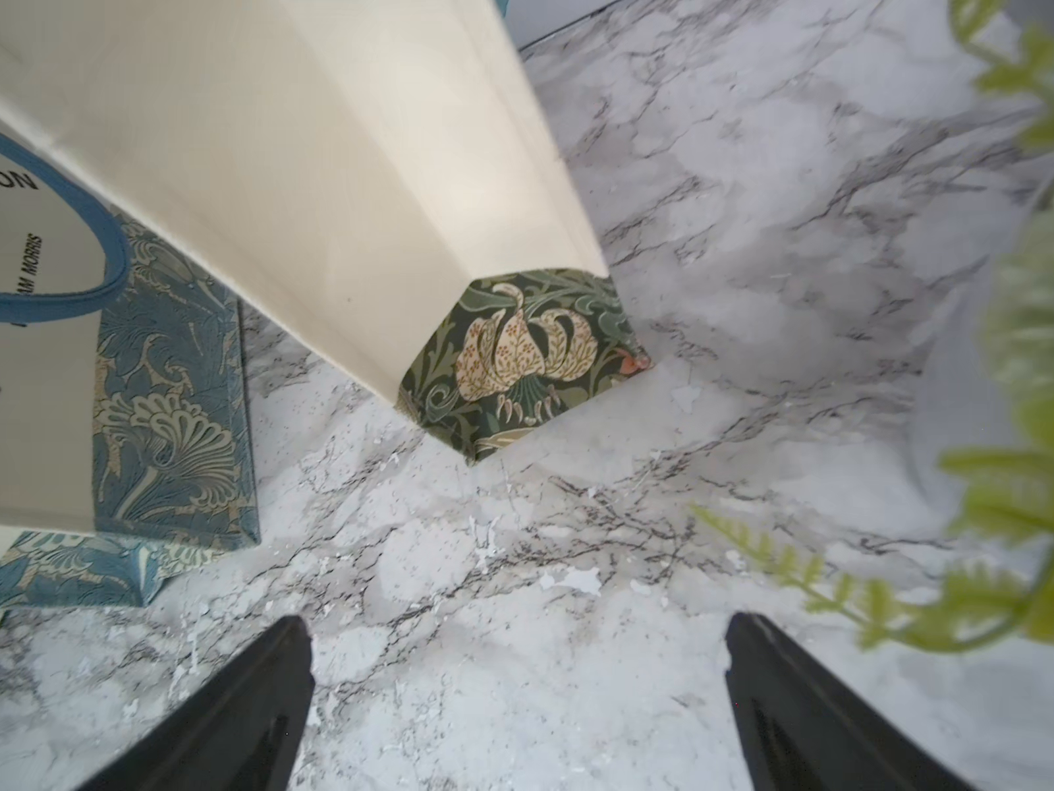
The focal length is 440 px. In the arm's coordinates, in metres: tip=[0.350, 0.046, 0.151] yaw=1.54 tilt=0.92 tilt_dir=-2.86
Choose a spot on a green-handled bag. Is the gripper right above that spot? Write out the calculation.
Green-handled bag: at (352, 173)
Going straight down, the gripper lands at: (619, 615)
Offset right in the image ≈ -0.046 m
Offset up in the image ≈ 0.123 m
Image right, in the arm's axes = (cos(yaw), sin(yaw)) = (cos(1.54), sin(1.54)) = (0.031, 1.000)
Image up, in the arm's axes = (-sin(yaw), cos(yaw)) = (-1.000, 0.031)
Move = offset right * image right + offset up * image up = -0.046 * (0.031, 1.000) + 0.123 * (-1.000, 0.031) = (-0.124, -0.042) m
Target = tip + move = (0.350, 0.046) + (-0.124, -0.042) = (0.226, 0.004) m
Length of the move = sqrt((-0.124)^2 + (-0.042)^2) = 0.131 m
Lined up (within 0.02 m)? 0.131 >= 0.02, so no
